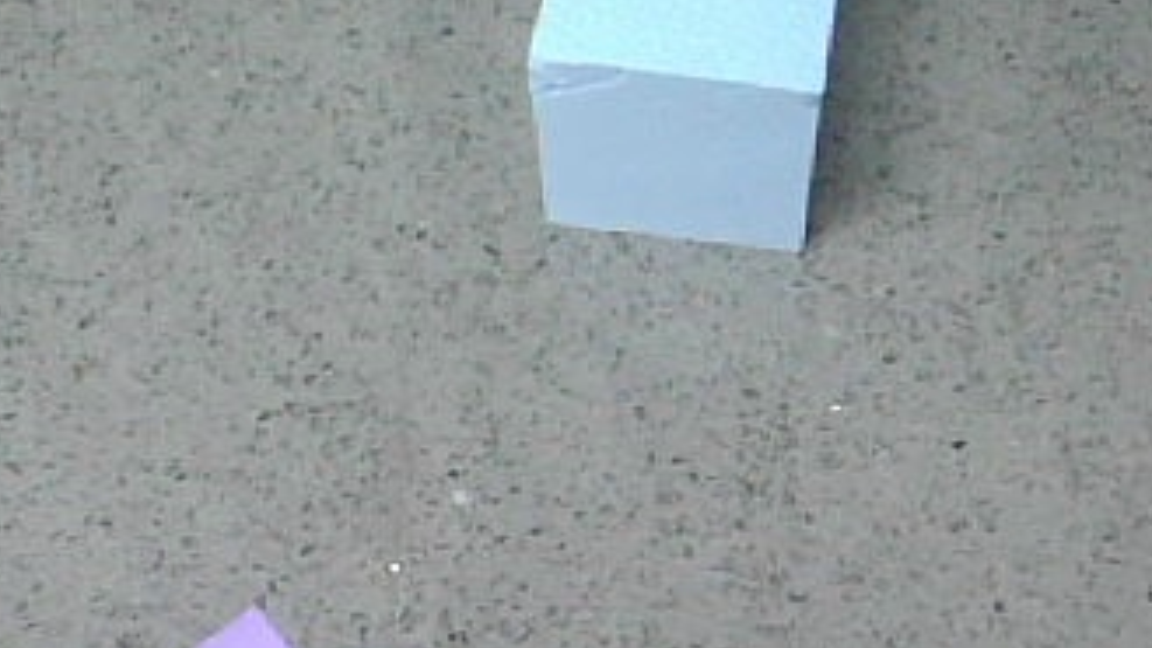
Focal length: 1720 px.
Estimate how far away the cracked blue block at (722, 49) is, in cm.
35.2
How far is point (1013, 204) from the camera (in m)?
0.398
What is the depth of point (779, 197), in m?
0.379
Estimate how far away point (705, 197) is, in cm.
38.4
